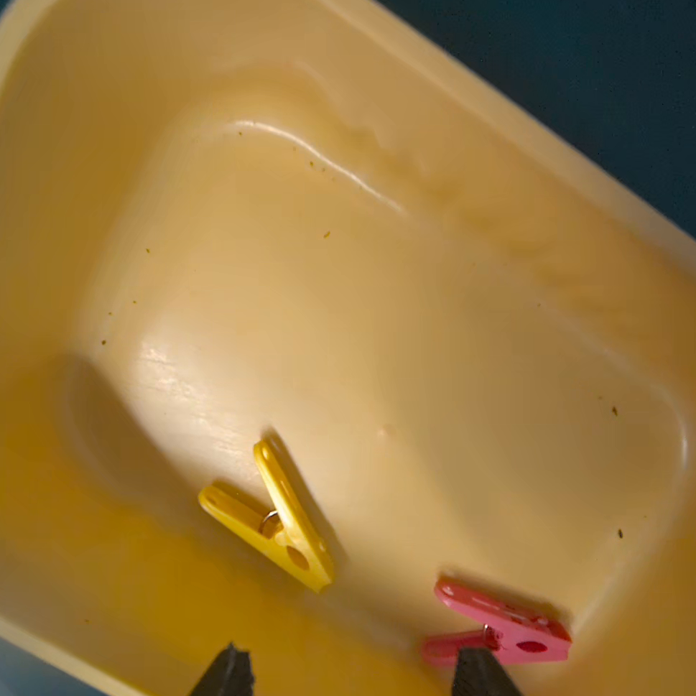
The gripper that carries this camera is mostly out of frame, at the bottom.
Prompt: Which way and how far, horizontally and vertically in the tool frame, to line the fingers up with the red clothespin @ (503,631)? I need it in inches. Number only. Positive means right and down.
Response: [2.4, 2.7]

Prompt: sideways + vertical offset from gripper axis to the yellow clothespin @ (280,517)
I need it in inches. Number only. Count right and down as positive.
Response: [-1.0, 1.0]

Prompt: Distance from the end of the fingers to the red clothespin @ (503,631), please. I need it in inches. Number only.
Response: 4.6

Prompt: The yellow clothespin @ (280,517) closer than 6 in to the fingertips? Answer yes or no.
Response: Yes.

